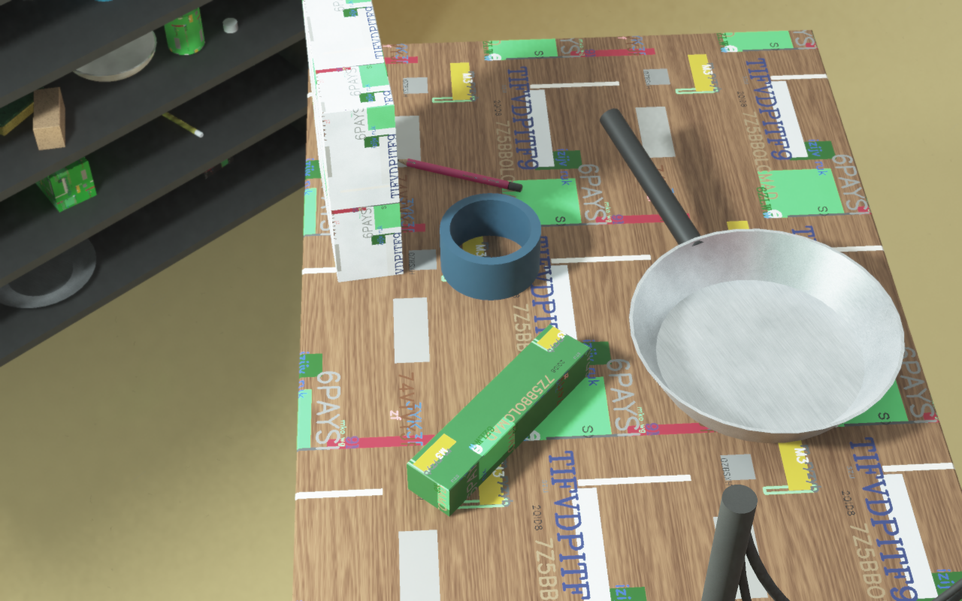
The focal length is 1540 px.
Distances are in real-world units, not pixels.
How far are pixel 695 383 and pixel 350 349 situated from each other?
311 mm

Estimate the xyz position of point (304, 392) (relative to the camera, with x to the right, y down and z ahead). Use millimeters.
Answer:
(-156, 81, 1360)

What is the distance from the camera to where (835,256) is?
1.415 meters

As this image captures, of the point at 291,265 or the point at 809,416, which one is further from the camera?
the point at 291,265

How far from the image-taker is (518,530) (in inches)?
49.69

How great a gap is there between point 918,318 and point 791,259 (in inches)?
51.36

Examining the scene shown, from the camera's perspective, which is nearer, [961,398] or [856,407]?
[856,407]

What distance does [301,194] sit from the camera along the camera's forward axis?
2.860 metres

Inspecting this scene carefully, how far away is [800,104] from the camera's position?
162.4 cm

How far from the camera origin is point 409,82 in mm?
1649

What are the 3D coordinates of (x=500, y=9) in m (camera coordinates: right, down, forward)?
(0.040, -0.613, 3.241)

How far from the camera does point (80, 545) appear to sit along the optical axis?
2.339 meters

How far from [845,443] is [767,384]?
0.086 meters

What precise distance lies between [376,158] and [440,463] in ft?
0.908

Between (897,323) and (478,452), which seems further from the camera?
(897,323)

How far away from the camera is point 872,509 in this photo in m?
1.276

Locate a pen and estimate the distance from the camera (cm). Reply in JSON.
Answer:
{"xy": [462, 174], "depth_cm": 154.0}

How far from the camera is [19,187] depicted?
2386mm
